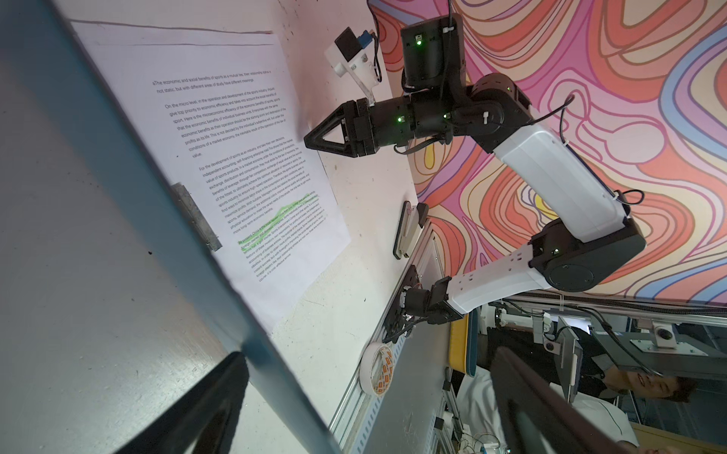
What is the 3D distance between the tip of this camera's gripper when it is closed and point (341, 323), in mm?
376

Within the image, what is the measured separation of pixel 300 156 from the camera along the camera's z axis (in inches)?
14.94

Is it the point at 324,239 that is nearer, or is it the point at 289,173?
the point at 289,173

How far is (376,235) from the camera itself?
56.1 cm

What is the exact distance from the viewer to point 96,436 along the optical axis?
7.66 inches

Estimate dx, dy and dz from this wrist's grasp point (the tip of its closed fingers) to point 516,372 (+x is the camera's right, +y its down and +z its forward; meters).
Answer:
(0.049, -0.006, -0.013)

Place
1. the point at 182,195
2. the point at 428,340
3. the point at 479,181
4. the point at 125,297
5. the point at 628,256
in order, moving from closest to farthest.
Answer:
the point at 125,297
the point at 182,195
the point at 628,256
the point at 479,181
the point at 428,340

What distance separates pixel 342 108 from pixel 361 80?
43mm

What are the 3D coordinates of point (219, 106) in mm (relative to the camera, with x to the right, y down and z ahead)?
(-162, -121, 282)

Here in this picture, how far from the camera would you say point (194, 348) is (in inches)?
9.91

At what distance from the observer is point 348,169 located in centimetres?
48.5

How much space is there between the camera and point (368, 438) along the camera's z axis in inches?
19.71

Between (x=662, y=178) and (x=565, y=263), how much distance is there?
419 millimetres

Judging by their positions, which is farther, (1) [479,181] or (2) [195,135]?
(1) [479,181]

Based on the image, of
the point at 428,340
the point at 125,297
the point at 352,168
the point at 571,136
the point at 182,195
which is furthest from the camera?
the point at 428,340

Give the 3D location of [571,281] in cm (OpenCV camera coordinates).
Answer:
(29.7, 7.8, 36.7)

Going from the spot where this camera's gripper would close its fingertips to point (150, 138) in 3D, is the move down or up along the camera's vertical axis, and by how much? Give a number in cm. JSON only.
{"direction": "up", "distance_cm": 12.3}

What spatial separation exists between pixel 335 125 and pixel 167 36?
0.191 meters

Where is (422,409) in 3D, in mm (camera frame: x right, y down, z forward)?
(163, 501, 728)

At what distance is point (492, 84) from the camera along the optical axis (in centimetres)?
29.8

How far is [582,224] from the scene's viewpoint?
0.345 meters

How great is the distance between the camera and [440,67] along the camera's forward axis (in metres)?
0.297

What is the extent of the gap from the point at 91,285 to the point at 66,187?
0.070m

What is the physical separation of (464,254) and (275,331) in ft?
2.301

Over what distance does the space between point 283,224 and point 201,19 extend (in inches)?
8.97

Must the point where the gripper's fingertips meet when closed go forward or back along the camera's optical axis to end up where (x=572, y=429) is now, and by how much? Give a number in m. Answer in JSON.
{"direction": "back", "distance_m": 0.033}

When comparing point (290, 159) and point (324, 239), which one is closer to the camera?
point (290, 159)
